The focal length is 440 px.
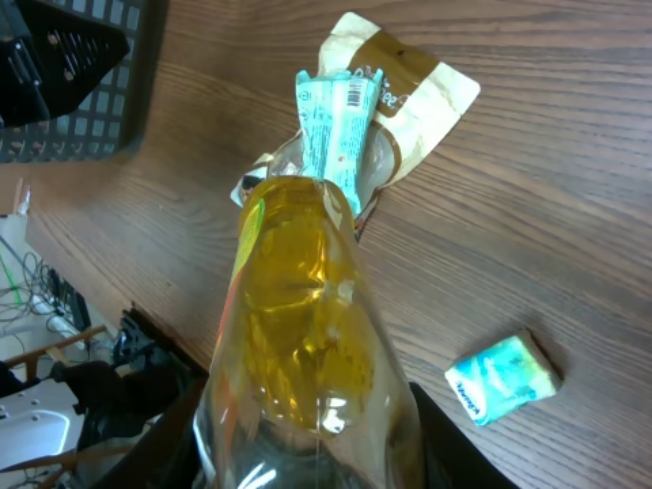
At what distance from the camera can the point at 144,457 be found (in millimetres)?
63

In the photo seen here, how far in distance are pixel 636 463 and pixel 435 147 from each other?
0.934 ft

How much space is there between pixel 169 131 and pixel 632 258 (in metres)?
0.55

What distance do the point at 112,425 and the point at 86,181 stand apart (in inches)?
17.15

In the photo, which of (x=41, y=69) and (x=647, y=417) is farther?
(x=647, y=417)

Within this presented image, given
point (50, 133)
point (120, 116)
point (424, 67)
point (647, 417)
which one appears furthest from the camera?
point (120, 116)

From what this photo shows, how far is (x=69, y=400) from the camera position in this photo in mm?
453

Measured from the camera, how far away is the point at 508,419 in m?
0.37

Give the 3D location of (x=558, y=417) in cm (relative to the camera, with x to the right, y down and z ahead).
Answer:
(18.3, 13.6, 34.6)

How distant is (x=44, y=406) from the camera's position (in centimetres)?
43.3

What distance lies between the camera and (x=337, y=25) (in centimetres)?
42.5

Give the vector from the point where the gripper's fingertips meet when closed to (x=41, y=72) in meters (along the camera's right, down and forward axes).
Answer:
(-0.170, -0.138, 0.165)

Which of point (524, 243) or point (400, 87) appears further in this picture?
point (400, 87)

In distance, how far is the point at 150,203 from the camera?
641 mm

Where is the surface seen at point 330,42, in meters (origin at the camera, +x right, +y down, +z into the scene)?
(0.005, -0.193, 0.420)

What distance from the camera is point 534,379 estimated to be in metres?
0.33

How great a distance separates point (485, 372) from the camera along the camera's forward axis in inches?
13.66

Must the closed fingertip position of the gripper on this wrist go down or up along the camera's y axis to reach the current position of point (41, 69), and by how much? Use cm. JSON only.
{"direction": "up", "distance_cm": 13.9}

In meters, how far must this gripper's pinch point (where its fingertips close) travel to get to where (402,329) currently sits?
0.34

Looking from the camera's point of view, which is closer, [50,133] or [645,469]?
[645,469]

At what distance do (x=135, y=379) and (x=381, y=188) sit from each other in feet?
1.27

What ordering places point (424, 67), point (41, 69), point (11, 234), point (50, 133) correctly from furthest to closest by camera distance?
point (11, 234) > point (50, 133) > point (424, 67) > point (41, 69)

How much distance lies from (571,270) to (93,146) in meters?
0.57

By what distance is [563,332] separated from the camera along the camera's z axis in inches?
13.43

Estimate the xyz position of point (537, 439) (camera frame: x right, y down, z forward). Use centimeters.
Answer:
(17.1, 15.8, 35.7)

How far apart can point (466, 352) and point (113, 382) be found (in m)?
0.39

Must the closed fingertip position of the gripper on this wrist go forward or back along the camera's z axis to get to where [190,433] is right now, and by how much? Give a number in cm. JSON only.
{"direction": "back", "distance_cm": 2.0}
